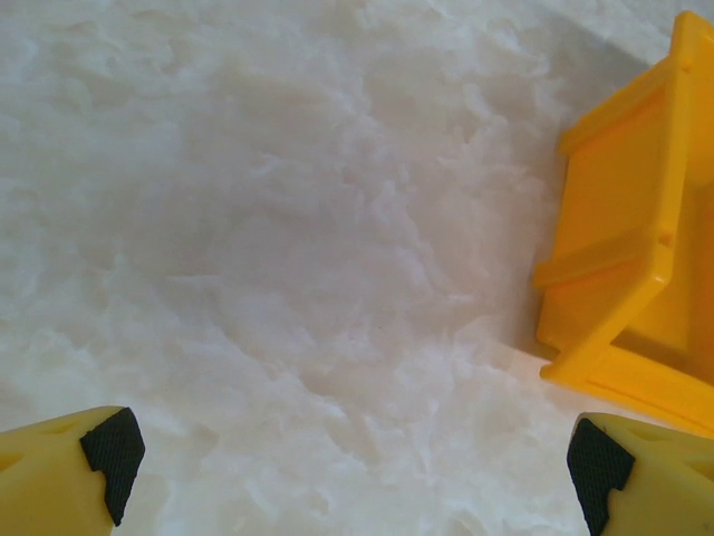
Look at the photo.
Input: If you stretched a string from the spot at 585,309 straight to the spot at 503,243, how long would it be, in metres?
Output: The distance is about 0.057 metres.
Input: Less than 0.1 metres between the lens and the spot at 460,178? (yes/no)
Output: no
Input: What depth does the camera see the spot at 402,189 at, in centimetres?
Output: 23.3 centimetres or so.
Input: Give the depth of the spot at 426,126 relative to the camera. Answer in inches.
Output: 9.8 inches.
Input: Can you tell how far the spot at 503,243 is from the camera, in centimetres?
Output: Roughly 24.2 centimetres from the viewpoint.
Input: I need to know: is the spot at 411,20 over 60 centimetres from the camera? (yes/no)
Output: no
